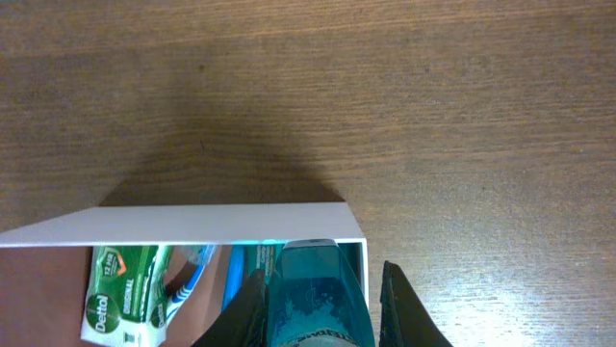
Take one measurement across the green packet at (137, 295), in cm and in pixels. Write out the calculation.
Real size ~ 5.0 cm
Edges: (88, 292), (166, 298)
Size in the image = sqrt((166 - 88)**2 + (298 - 292)**2) = 78 px
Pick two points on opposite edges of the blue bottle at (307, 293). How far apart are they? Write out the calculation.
Real size ~ 2.3 cm
Edges: (269, 293), (361, 293)
Size in the image = 361 - 269 = 92 px
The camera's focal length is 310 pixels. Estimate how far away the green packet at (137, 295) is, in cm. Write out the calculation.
Distance = focal length * real size / size in the image = 310 * 5.0 / 78 = 19.9 cm
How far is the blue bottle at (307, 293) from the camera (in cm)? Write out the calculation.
Distance = focal length * real size / size in the image = 310 * 2.3 / 92 = 7.8 cm
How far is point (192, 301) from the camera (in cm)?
24.1
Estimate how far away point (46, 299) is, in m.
0.192
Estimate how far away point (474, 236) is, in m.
0.229
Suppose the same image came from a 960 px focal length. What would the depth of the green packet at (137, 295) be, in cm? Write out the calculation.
Distance = focal length * real size / size in the image = 960 * 5.0 / 78 = 61.5 cm
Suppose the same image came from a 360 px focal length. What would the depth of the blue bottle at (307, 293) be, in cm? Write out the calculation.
Distance = focal length * real size / size in the image = 360 * 2.3 / 92 = 9.0 cm
